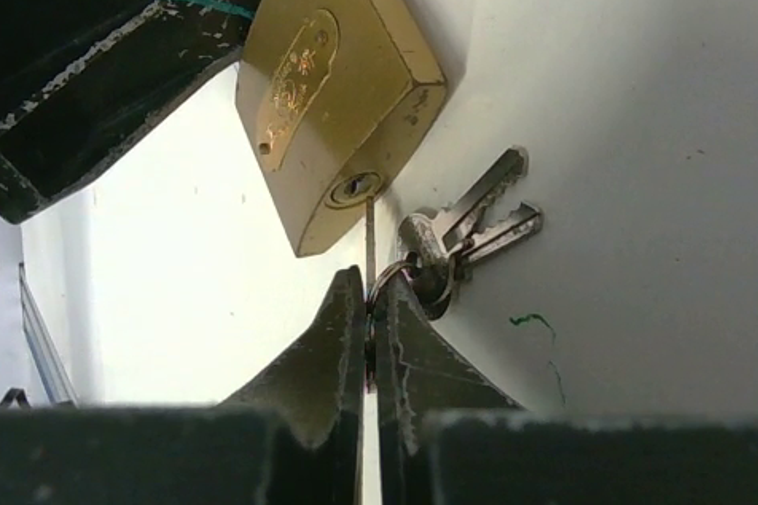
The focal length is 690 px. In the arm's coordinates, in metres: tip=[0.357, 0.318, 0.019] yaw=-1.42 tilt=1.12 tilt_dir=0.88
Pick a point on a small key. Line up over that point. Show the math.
Small key: pixel (441, 234)
Spot straight below the gripper: (411, 274)
Gap right in the picture: about 0.015 m
Gap up in the picture: about 0.013 m
Picture right, in the arm's axes = (cos(yaw), sin(yaw)) = (cos(-1.42), sin(-1.42)) = (0.150, -0.989)
Picture up, in the arm's axes = (-sin(yaw), cos(yaw)) = (0.989, 0.150)
Move = gap right * picture right + gap up * picture up = 0.015 * (0.150, -0.989) + 0.013 * (0.989, 0.150) = (0.015, -0.013) m
New position = tip + move = (0.357, 0.318) + (0.015, -0.013) = (0.372, 0.305) m
Length of the move = sqrt(0.015^2 + (-0.013)^2) = 0.01985 m
Lined up already (within 0.02 m)? 0.01985 < 0.02, so yes
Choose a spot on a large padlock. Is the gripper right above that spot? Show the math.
Large padlock: pixel (339, 99)
Spot straight below the gripper: (411, 274)
Gap right in the picture: about -0.002 m
Gap up in the picture: about 0.040 m
Picture right, in the arm's axes = (cos(yaw), sin(yaw)) = (cos(-1.42), sin(-1.42)) = (0.150, -0.989)
Picture up, in the arm's axes = (-sin(yaw), cos(yaw)) = (0.989, 0.150)
Move = gap right * picture right + gap up * picture up = -0.002 * (0.150, -0.989) + 0.040 * (0.989, 0.150) = (0.039, 0.008) m
New position = tip + move = (0.357, 0.318) + (0.039, 0.008) = (0.396, 0.326) m
Length of the move = sqrt(0.039^2 + 0.008^2) = 0.040 m
Lined up (within 0.02 m)? 0.040 >= 0.02, so no
